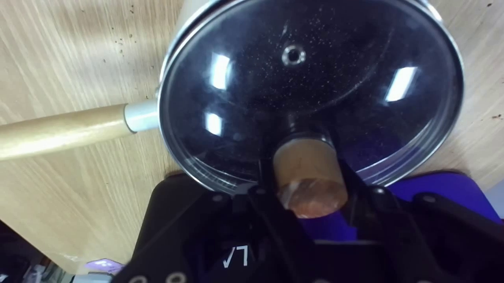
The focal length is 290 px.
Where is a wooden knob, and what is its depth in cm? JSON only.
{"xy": [312, 189], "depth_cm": 14.1}
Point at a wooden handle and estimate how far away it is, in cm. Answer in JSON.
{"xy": [56, 133], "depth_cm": 20.6}
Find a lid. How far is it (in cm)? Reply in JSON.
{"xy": [345, 65], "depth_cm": 14.4}
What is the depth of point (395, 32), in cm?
13.1
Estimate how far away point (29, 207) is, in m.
0.490
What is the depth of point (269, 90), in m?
0.154
